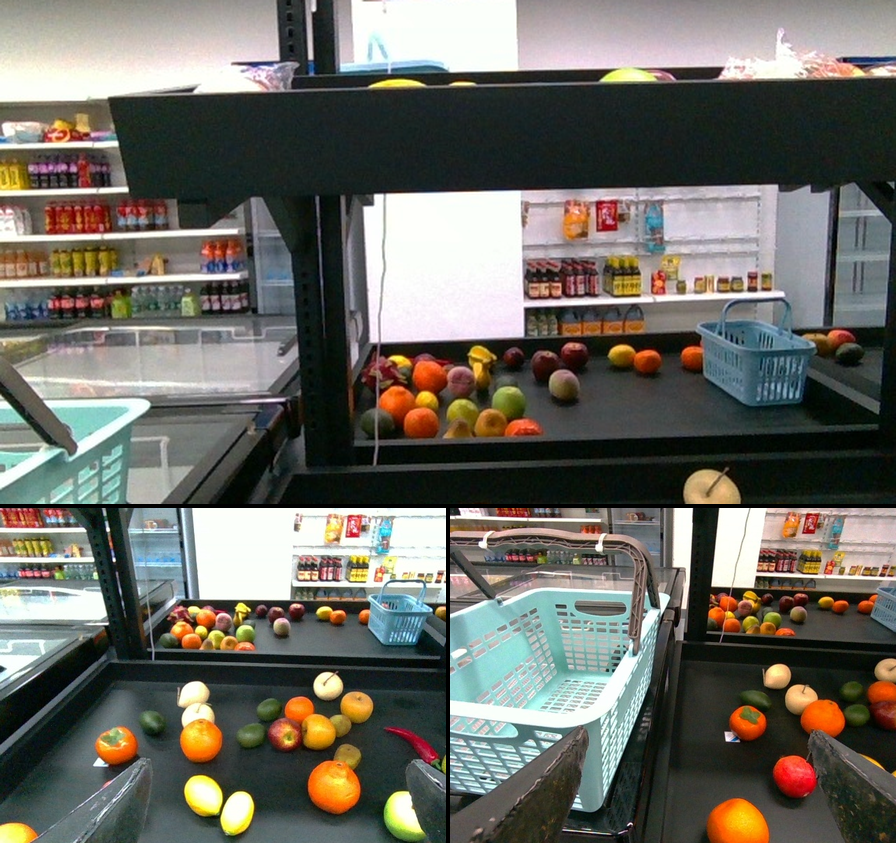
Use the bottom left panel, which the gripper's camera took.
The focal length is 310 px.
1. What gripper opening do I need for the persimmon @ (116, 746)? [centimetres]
8.9 centimetres.
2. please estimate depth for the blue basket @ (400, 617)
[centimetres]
145.2 centimetres.
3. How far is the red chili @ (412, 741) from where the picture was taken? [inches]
31.3 inches.
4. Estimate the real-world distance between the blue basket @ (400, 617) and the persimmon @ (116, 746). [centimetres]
134.3 centimetres.
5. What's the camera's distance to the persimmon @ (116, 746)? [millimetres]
702 millimetres.
